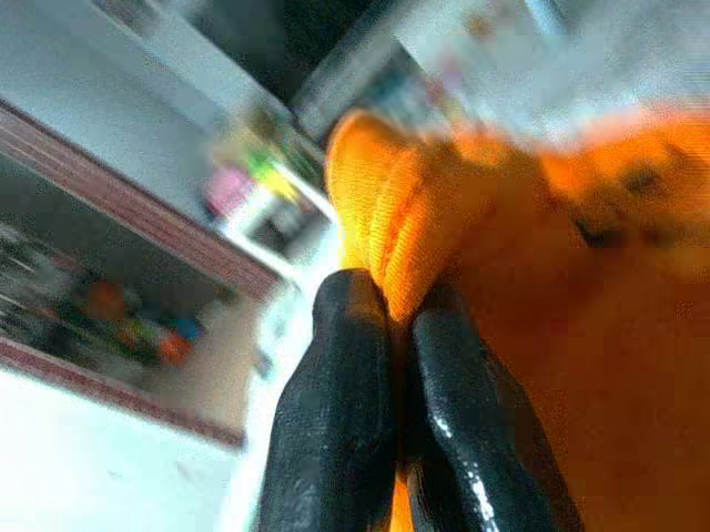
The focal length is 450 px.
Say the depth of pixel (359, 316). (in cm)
Approximately 6.9 centimeters
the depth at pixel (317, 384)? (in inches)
Approximately 2.4 inches
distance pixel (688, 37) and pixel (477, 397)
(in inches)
Approximately 49.9 inches
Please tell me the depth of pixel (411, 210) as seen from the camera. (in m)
Approximately 0.076 meters
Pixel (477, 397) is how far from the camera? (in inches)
Approximately 2.4 inches
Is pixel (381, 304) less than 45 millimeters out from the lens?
No
